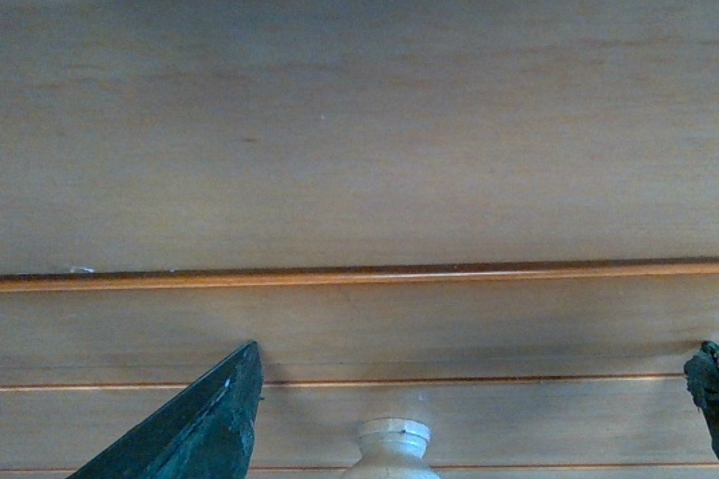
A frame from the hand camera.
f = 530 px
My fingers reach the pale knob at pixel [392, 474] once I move 1.5 centimetres left, 4.0 centimetres down and 0.3 centimetres forward.
